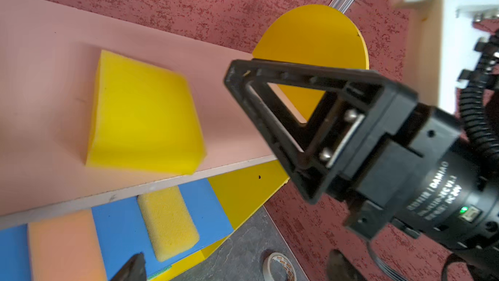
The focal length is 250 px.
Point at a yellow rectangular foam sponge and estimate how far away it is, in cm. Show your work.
Location: (142, 118)
Opposite edges: (93, 108), (198, 121)
Apparent size = √((198 - 93)² + (121 - 108)²) = 106 px
Physical size ≈ 7.3 cm
Distance = focal length · physical size / apparent size = 250 · 7.3 / 106 = 17.2 cm
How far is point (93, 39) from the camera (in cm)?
23.3
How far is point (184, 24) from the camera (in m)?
0.445
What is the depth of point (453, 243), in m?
0.133
